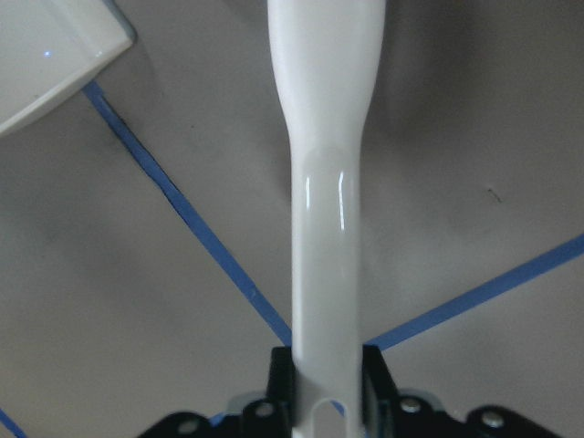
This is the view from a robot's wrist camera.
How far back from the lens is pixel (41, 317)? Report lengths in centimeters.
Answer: Around 28.1 centimeters.
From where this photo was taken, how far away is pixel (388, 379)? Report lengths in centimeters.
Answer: Around 13.1 centimeters.
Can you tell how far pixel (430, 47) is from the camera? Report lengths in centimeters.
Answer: Around 18.8 centimeters.
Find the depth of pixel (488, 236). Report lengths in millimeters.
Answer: Around 211 millimeters.
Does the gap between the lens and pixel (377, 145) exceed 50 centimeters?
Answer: No.
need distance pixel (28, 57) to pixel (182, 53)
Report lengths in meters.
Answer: Around 0.084 meters.
